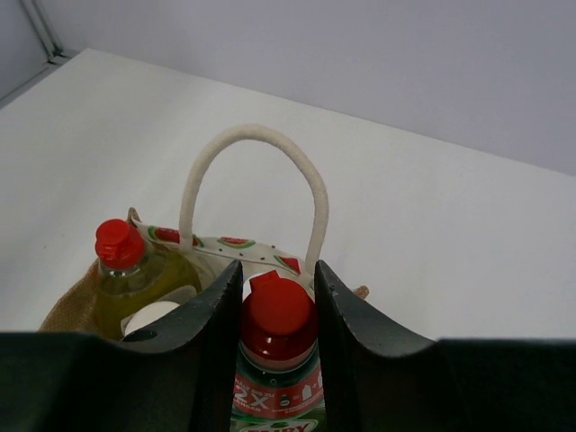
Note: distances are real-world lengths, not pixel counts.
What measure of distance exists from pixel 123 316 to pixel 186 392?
0.229 meters

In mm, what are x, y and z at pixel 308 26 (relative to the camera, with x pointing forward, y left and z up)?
(546, -32, 300)

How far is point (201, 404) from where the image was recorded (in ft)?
0.233

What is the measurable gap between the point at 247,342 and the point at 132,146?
1.726ft

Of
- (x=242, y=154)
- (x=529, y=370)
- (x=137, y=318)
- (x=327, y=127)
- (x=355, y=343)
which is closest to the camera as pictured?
(x=529, y=370)

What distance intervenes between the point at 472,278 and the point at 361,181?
20.7cm

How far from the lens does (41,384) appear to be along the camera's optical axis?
0.031 m

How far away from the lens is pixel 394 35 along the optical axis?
0.513 metres

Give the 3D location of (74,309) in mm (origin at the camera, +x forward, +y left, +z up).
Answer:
(255, 156, -66)

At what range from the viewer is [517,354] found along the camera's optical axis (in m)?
0.033

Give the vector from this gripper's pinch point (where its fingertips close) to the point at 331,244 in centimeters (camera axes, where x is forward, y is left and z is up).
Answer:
(32.5, -6.2, -1.4)

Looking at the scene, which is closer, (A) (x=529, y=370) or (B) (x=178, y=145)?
(A) (x=529, y=370)

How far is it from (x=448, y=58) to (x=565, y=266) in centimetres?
33.4

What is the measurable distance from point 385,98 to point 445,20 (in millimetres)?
145

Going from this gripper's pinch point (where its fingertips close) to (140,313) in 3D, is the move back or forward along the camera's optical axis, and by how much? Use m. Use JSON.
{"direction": "forward", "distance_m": 0.096}

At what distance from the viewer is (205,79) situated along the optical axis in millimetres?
684

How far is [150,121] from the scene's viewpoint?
1.978ft

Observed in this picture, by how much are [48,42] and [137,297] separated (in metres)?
0.762

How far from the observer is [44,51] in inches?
29.56

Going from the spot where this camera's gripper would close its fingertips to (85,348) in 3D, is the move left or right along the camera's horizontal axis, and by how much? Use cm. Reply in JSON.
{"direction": "left", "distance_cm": 1.7}

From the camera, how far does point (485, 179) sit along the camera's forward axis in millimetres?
567

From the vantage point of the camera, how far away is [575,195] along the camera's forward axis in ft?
1.824

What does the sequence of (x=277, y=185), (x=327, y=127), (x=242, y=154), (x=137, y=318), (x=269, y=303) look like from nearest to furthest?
(x=269, y=303) < (x=137, y=318) < (x=277, y=185) < (x=242, y=154) < (x=327, y=127)

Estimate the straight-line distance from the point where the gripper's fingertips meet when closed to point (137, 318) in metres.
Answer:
0.146

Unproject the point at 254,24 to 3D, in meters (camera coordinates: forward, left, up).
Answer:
(0.572, 0.055, 0.318)

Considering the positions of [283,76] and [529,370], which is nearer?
[529,370]

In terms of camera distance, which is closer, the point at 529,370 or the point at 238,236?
the point at 529,370
